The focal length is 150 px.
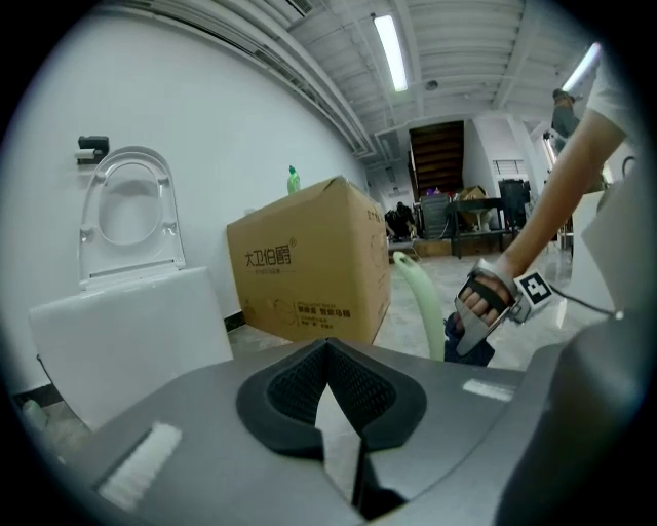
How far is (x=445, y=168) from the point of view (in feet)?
9.775

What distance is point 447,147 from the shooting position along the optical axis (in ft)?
8.136

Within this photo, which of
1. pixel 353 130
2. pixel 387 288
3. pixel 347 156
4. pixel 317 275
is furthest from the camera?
pixel 347 156

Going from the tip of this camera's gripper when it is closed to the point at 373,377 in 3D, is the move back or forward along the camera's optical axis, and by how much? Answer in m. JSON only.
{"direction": "back", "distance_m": 0.052}

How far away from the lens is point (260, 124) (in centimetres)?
103.1

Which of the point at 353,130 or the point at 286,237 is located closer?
the point at 286,237

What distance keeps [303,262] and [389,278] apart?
54.9cm

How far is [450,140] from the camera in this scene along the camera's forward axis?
232.0cm

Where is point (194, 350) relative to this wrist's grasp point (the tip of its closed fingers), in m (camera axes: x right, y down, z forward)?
(-0.189, 0.068, 0.046)

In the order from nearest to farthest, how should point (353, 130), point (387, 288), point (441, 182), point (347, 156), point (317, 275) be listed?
point (317, 275) → point (387, 288) → point (353, 130) → point (347, 156) → point (441, 182)

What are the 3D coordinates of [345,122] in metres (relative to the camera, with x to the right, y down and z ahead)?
(0.287, -2.294, 2.045)

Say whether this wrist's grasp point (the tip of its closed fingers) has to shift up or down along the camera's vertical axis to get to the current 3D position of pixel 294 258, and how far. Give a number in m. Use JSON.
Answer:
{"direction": "up", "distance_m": 0.068}

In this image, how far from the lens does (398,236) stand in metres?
3.264

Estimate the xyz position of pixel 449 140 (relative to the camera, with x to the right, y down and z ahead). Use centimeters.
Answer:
(261.9, -264.1, 232.8)

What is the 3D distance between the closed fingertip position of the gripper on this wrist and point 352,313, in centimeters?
43.0

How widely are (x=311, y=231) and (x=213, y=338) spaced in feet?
1.361

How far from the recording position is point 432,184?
133.77 inches

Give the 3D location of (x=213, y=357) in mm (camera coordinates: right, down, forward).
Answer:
(-188, 155, 197)

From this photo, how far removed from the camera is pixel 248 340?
28.49 inches

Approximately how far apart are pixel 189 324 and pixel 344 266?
0.418 m

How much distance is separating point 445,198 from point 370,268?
2.768 meters

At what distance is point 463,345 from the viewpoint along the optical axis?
19.9 centimetres

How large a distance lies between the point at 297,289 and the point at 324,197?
0.357 m

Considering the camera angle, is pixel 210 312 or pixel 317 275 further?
pixel 317 275

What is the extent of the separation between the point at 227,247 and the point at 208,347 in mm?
832

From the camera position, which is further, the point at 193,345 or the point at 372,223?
the point at 372,223

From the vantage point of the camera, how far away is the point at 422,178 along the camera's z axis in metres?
3.372
